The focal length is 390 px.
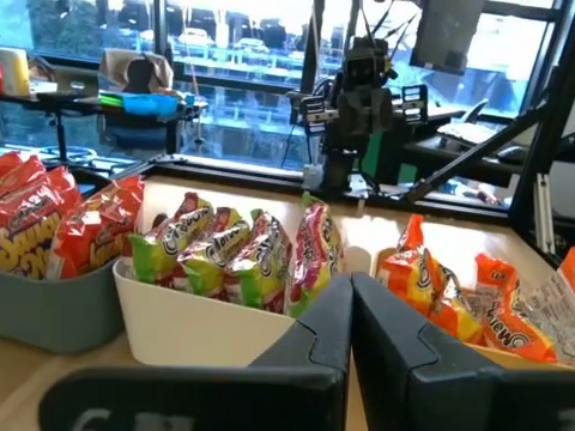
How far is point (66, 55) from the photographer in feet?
9.951

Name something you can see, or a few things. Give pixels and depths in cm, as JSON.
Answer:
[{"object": "blue-grey tray", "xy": [34, 304], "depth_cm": 28.5}]

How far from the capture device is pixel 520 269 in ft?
1.829

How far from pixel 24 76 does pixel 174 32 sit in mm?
1266

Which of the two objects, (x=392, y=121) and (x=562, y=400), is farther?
(x=392, y=121)

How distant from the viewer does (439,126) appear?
4.096 feet

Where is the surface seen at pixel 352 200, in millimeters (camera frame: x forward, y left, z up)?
(728, -124, 28)

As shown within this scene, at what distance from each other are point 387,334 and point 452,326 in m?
0.225

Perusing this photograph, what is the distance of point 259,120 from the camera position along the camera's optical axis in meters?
3.211

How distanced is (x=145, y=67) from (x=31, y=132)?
57.90 inches

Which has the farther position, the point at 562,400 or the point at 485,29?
the point at 485,29

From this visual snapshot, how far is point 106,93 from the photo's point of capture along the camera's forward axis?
2.063 metres

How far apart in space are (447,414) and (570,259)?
1.155ft

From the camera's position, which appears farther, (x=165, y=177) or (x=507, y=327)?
(x=165, y=177)

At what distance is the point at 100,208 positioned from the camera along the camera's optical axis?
32.1 centimetres

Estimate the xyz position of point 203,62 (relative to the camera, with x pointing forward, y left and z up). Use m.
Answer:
(3.081, 0.656, 1.192)

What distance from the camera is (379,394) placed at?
74 mm

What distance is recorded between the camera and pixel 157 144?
8.641ft
